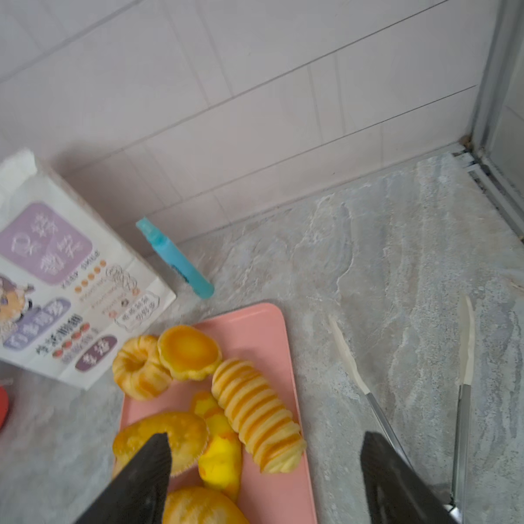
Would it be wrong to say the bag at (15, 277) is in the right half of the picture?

yes

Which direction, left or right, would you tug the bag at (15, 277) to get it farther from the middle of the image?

left

